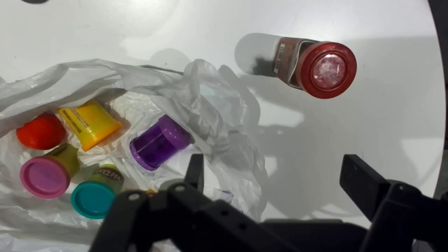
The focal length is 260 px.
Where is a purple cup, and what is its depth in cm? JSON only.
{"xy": [159, 142], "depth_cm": 29.1}
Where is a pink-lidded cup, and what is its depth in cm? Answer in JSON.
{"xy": [45, 177], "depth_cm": 28.7}
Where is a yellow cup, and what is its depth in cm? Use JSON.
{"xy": [90, 122], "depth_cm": 27.6}
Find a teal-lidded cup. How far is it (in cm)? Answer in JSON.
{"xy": [93, 199], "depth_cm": 30.0}
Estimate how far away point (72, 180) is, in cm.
33.1
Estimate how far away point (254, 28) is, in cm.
28.5
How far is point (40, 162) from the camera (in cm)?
27.9
